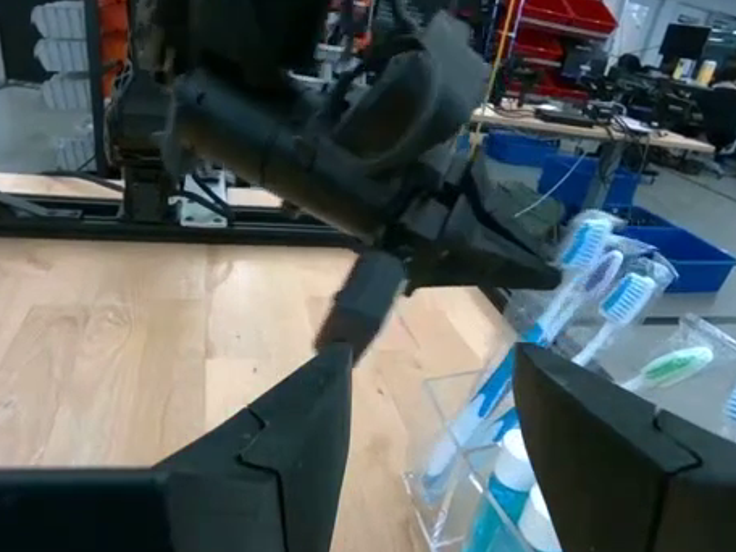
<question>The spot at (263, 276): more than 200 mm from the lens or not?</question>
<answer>Yes.</answer>
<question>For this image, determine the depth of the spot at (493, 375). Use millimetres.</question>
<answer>305 mm.</answer>
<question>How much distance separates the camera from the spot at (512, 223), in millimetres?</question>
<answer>268 mm.</answer>
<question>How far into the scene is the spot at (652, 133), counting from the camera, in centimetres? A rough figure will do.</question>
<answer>248 cm.</answer>
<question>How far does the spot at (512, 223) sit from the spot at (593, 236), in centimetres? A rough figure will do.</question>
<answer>5 cm.</answer>
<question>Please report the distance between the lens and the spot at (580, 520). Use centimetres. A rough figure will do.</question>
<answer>8 cm.</answer>
